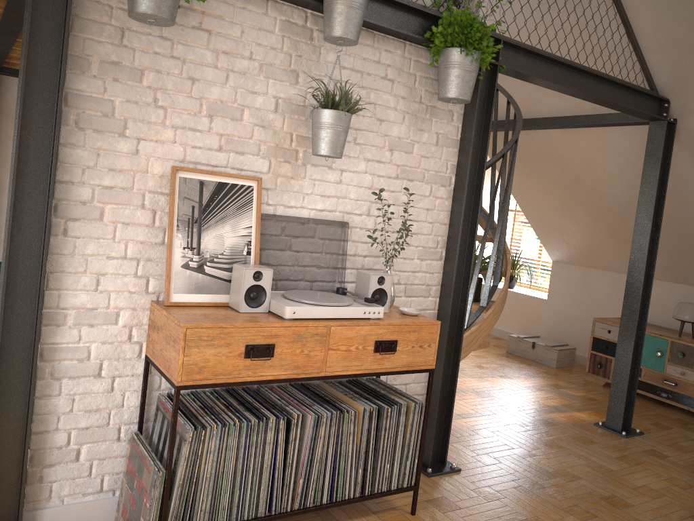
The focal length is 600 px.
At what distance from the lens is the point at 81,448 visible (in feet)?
8.15

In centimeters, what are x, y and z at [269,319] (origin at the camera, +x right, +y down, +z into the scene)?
(-32, 34, 245)

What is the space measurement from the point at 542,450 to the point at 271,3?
10.6 ft

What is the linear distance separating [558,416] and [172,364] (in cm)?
354

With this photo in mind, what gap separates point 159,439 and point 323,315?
33.2 inches

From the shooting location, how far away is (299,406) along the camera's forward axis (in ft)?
8.70

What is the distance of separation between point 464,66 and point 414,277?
3.80 feet

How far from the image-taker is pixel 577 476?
3633mm

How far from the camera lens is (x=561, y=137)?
17.8ft

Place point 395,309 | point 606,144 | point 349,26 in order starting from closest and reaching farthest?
point 349,26
point 395,309
point 606,144

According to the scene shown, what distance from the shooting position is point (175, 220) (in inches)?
99.0

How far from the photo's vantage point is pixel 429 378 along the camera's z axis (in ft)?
9.50

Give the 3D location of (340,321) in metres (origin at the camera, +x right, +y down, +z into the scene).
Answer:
(-0.03, 0.37, 2.58)

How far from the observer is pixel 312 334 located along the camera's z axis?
98.1 inches

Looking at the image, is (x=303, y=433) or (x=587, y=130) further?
(x=587, y=130)

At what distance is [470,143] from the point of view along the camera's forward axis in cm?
337

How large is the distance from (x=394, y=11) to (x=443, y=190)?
1.00 meters

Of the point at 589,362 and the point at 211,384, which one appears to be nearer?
the point at 211,384

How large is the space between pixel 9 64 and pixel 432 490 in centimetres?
544

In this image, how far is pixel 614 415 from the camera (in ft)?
14.9

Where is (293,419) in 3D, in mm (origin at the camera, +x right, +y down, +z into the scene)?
(-223, 773, 2516)

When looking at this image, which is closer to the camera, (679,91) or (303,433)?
(303,433)

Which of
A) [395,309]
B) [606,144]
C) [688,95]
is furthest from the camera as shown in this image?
[606,144]
